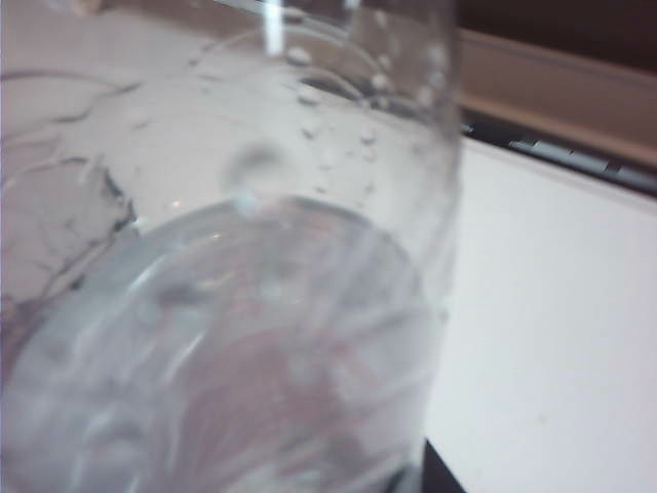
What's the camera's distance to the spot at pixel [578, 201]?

32.9cm

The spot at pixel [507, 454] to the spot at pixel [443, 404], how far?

3.1cm

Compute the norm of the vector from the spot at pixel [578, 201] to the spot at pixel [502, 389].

18.0cm

